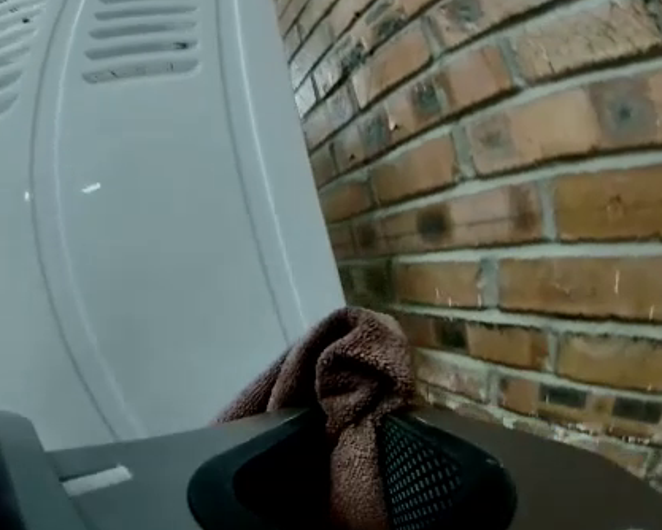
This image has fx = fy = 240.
Seen from the camera, point column 535, row 157 lies at a depth of 134 millimetres.
The camera sees point column 519, row 288 at a depth of 167 millimetres.
Measured from the camera, point column 384, row 275 is 303 millimetres away.
The estimated distance from point column 375, row 111 to point column 454, row 386 is 339 millimetres.
Comparing how far point column 375, row 111 and point column 240, row 78 are from the camera, the nearer is point column 240, row 78.
Point column 450, row 151 has a depth from the camera of 192 millimetres.
The photo places point column 454, row 386 at a depth of 250 millimetres.
